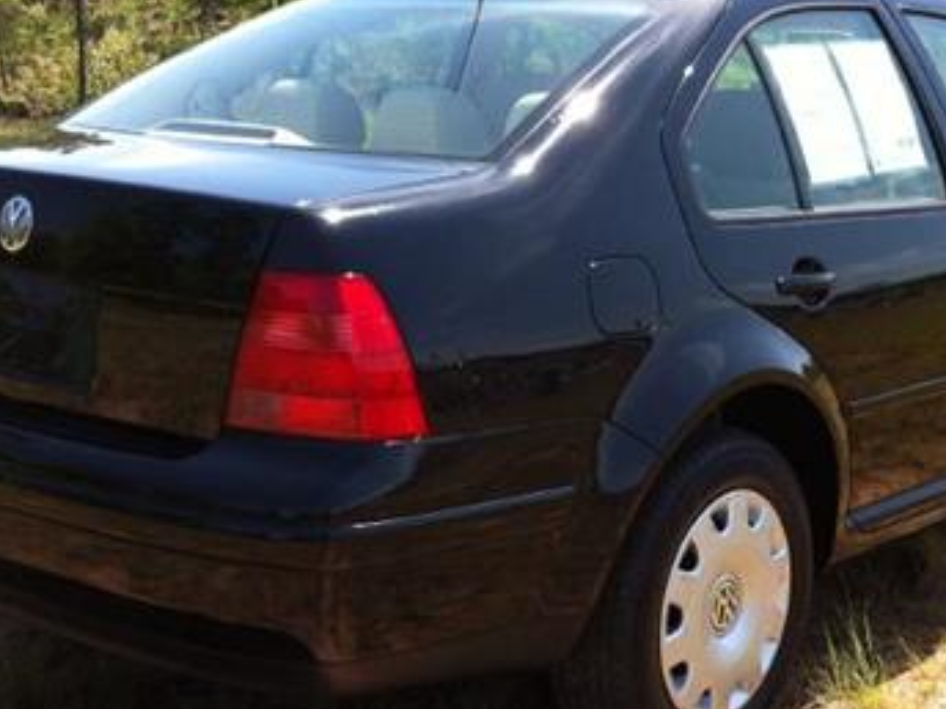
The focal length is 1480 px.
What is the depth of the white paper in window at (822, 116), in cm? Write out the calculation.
Opposite edges: (796, 42), (838, 184)
Actual size ≈ 34.7 cm
Apparent size = √((838 − 796)² + (184 − 42)²) = 148 px
Distance from the camera = focal length × actual size ÷ apparent size = 1480 × 34.7 ÷ 148 = 347.0 cm
